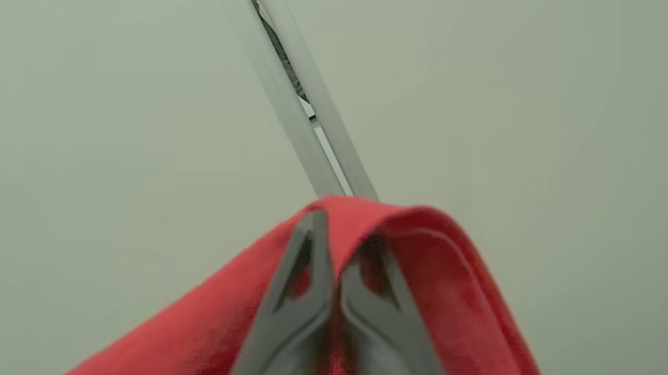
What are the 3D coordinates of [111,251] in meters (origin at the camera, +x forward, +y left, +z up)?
(0.868, 0.347, -0.099)

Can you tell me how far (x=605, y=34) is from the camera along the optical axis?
2.352 feet

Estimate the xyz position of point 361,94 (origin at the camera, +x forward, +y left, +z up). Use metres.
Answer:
(0.788, -0.040, 0.131)

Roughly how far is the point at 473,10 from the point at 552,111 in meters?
0.168

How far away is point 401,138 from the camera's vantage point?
0.789 m

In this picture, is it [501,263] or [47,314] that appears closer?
[501,263]

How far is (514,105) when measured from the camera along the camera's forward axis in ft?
2.470

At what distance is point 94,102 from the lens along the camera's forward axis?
82.7 cm

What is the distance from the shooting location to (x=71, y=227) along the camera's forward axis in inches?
34.34

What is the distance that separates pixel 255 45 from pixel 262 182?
19.4cm

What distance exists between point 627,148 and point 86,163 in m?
0.767

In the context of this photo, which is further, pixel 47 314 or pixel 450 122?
pixel 47 314

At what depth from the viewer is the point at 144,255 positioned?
0.861m

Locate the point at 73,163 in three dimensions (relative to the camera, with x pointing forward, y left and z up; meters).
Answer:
(0.851, 0.399, 0.037)

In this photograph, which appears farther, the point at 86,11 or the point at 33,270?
the point at 33,270

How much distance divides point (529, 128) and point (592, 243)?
17.6cm

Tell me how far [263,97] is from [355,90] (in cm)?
12.8

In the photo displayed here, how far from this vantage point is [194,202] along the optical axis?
2.723 feet

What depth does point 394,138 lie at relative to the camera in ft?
2.593

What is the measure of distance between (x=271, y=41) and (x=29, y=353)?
2.176ft

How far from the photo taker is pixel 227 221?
2.716ft
